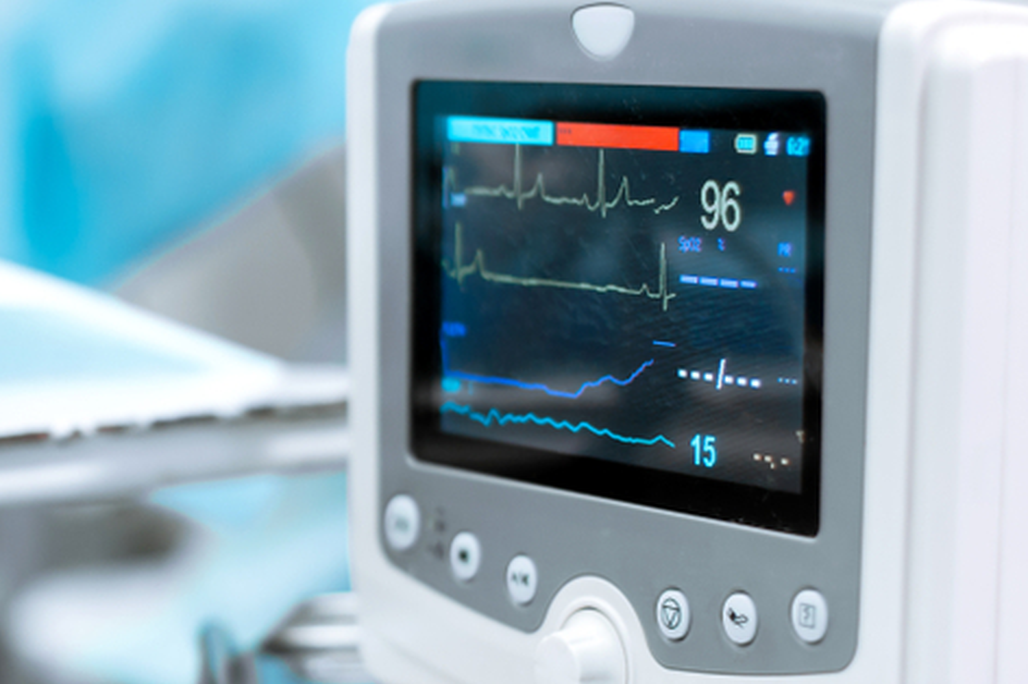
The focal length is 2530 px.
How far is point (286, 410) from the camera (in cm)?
94.6
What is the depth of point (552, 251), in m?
0.776
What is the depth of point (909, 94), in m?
0.670
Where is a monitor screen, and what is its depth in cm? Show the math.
Pixel: (621, 295)
Edges: (451, 81), (809, 534)
Size in the image = sqrt((809 - 451)**2 + (534 - 81)**2) = 577 px
Actual size ~ 17.2 cm
Depth = focal length * actual size / size in the image = 2530 * 17.2 / 577 = 75.4 cm
